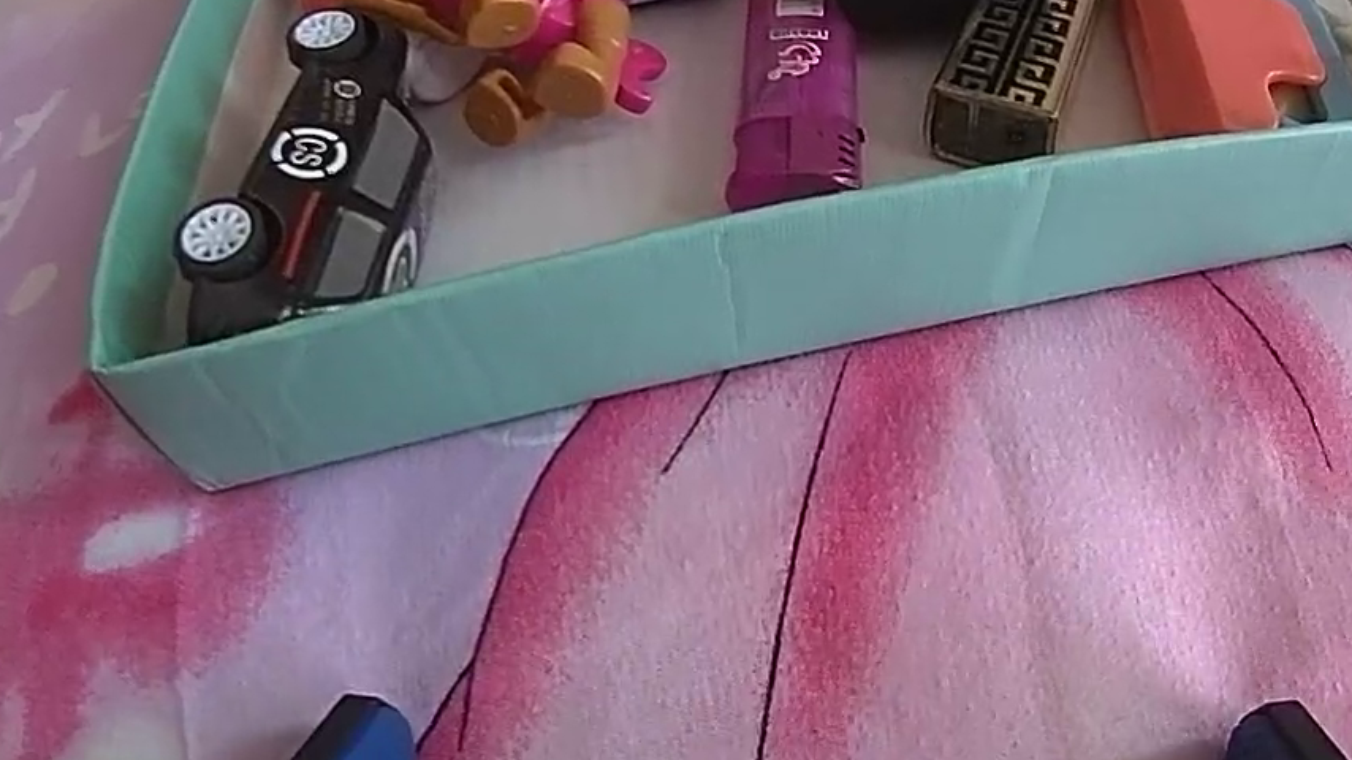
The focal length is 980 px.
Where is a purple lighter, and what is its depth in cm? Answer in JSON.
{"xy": [797, 144], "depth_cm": 14.2}
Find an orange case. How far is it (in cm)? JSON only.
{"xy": [1210, 45], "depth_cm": 14.1}
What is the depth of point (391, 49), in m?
0.134
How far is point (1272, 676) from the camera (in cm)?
10.8
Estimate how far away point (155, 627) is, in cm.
11.2
